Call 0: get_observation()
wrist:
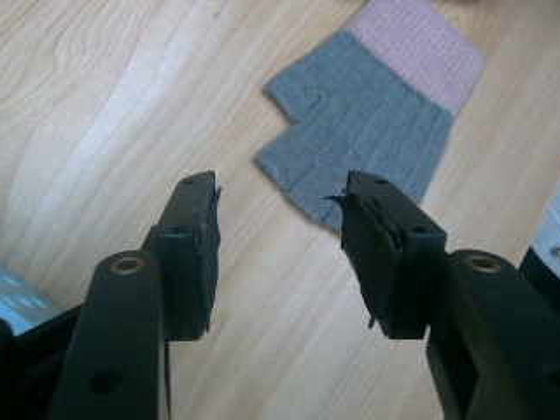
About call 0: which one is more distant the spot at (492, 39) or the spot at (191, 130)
The spot at (492, 39)
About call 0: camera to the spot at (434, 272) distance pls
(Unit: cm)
8.0 centimetres
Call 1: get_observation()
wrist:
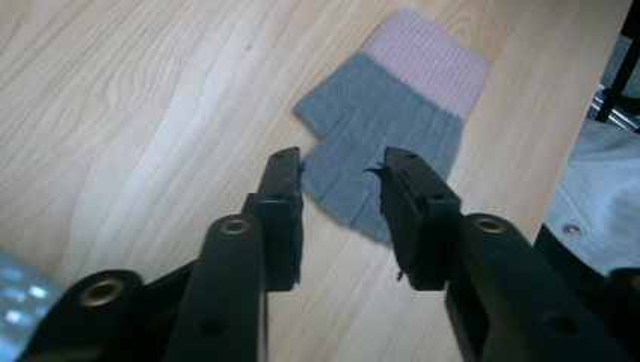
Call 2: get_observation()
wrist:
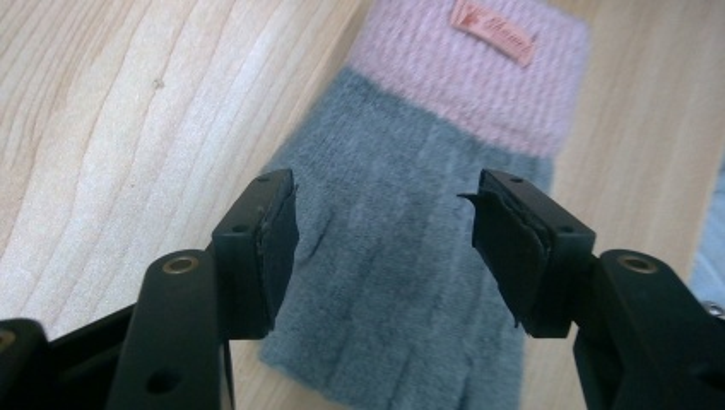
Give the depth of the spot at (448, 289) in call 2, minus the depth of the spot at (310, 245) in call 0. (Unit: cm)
-7.3 centimetres
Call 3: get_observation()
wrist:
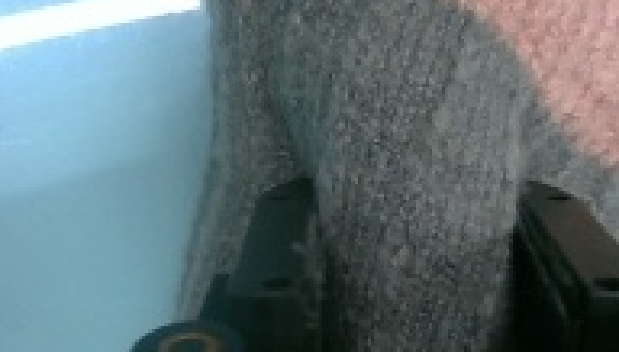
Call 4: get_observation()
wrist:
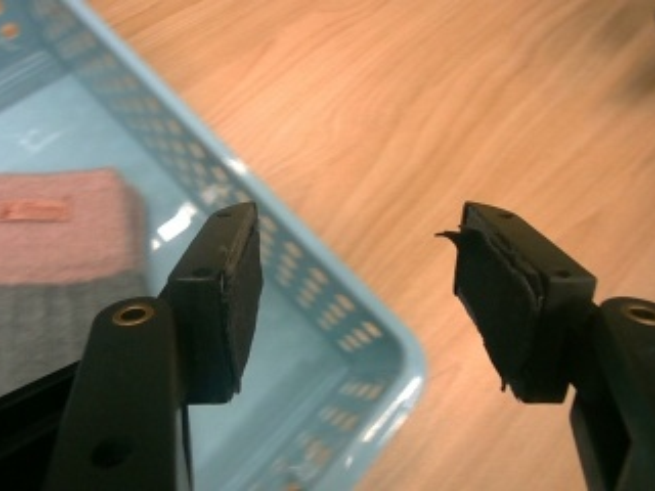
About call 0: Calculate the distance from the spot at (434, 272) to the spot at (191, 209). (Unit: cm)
5.5 centimetres
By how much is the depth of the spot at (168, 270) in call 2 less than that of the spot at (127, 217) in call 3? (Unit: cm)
6.7 centimetres
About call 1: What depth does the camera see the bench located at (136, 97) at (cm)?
20.1 centimetres
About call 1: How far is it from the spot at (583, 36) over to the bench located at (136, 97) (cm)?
34.7 centimetres
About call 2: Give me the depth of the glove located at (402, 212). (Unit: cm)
14.0 centimetres
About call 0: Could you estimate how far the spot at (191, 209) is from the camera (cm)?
8.9 centimetres
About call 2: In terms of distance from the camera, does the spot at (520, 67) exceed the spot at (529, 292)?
Yes
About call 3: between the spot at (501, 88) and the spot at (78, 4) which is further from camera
The spot at (78, 4)
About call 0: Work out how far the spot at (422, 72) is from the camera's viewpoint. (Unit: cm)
22.8 centimetres
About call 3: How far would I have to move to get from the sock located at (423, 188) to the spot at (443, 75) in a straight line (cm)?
1.6 centimetres
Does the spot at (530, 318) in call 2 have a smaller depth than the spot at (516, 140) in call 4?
Yes
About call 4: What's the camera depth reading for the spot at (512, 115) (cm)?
30.9 centimetres
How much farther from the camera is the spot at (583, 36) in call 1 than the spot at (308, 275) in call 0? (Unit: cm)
6.9 centimetres
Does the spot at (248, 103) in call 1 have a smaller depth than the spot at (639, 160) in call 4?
Yes
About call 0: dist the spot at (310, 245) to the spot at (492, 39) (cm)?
19.8 centimetres
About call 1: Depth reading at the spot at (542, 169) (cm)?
23.5 centimetres
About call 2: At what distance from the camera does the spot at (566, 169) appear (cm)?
16.0 centimetres
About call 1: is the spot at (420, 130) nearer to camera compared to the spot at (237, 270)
No
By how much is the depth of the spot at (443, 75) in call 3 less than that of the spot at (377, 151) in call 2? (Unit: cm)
4.7 centimetres
